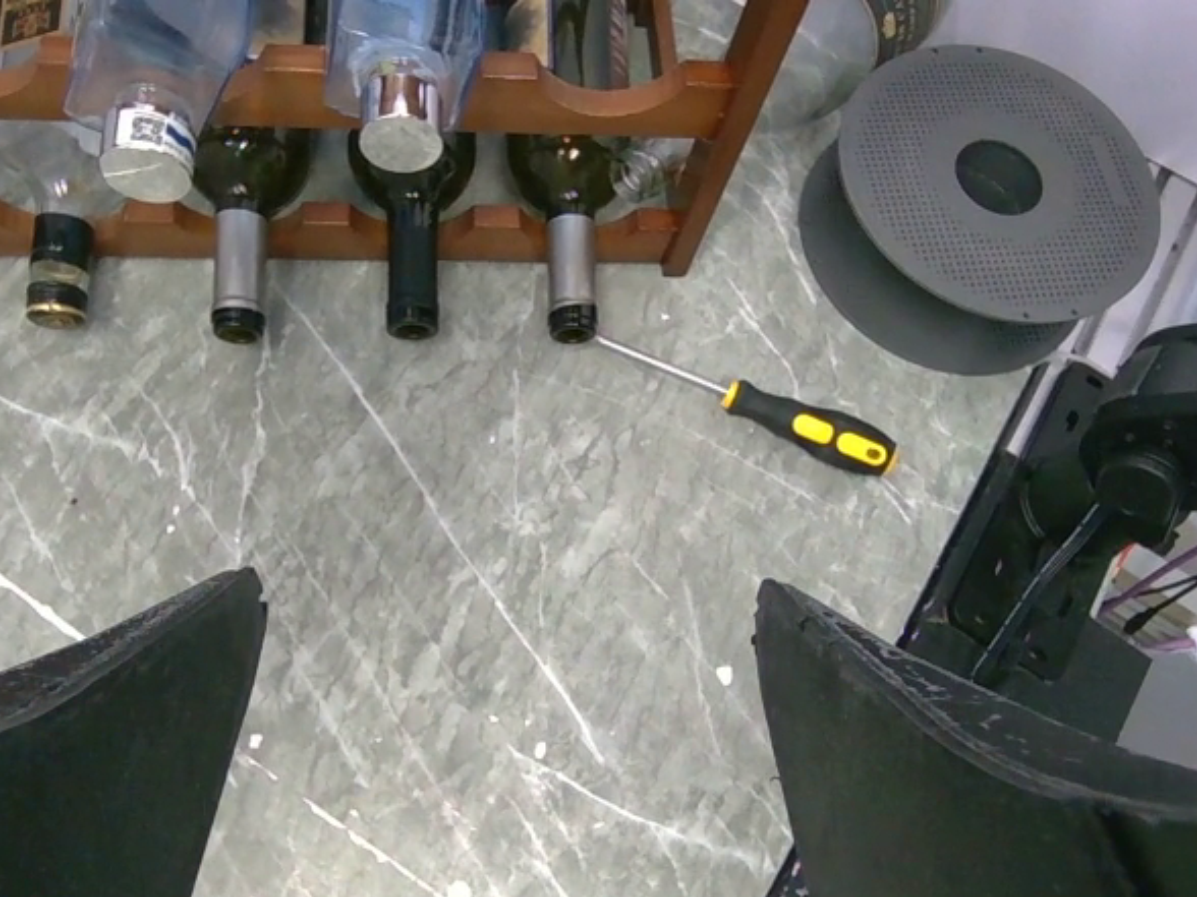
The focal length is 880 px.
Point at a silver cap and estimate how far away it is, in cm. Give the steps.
Location: (397, 96)
Endpoints: (401, 76), (401, 171)
Apparent span = 171 - 76 = 95 px
True span ≈ 3.7 cm
Distance = focal length * true span / apparent span = 880 * 3.7 / 95 = 34.3 cm
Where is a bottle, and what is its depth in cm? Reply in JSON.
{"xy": [159, 51], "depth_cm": 34.8}
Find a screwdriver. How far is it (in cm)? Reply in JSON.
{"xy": [841, 442], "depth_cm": 49.4}
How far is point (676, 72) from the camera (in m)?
0.413
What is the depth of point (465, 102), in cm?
39.7
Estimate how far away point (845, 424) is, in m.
0.496
